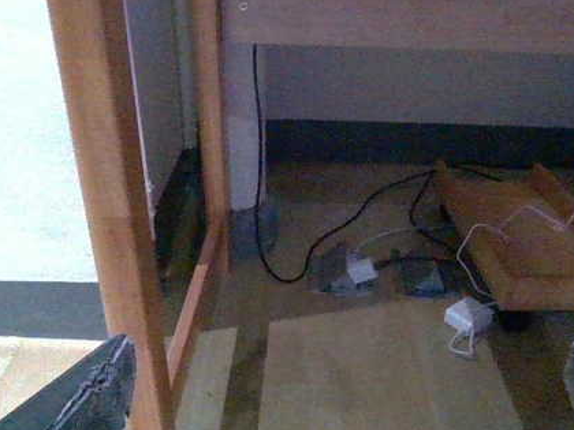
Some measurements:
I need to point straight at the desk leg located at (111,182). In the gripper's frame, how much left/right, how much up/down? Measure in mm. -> left by 150 mm, down by 93 mm
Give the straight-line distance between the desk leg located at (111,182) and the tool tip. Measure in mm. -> 347 mm
